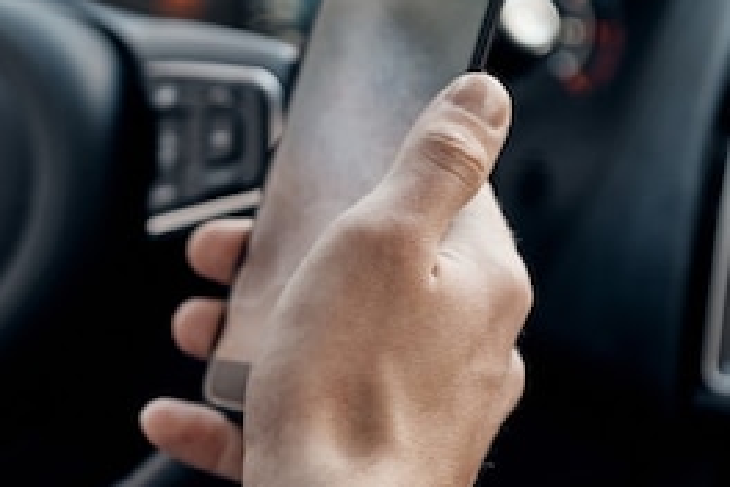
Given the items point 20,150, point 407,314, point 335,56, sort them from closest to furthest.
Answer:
1. point 407,314
2. point 335,56
3. point 20,150

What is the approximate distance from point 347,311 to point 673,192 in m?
0.53

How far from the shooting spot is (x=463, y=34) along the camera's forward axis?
0.72 m

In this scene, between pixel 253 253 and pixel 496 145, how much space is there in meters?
0.19

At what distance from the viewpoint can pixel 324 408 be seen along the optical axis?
61 cm

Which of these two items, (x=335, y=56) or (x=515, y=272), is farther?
(x=335, y=56)

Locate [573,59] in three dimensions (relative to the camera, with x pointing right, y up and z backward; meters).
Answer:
(0.13, 0.11, -1.25)

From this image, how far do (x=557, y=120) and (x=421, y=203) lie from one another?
0.64m

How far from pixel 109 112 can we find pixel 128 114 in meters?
0.01

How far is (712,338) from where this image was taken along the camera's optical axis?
3.53 ft

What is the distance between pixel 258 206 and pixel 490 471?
0.49 ft

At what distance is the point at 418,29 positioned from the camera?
748 millimetres

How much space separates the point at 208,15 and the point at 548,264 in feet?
1.25

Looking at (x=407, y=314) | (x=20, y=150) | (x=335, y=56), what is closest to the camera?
(x=407, y=314)

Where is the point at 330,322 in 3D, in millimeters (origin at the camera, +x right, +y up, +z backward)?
(-10, -24, -611)

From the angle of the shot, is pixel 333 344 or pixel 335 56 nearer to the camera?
pixel 333 344

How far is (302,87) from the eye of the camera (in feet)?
2.74

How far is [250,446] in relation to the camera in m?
0.63

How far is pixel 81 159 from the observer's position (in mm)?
954

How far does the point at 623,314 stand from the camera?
1135mm

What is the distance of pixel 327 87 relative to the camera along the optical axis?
0.81 metres

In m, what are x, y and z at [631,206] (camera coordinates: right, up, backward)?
(0.15, 0.02, -1.15)
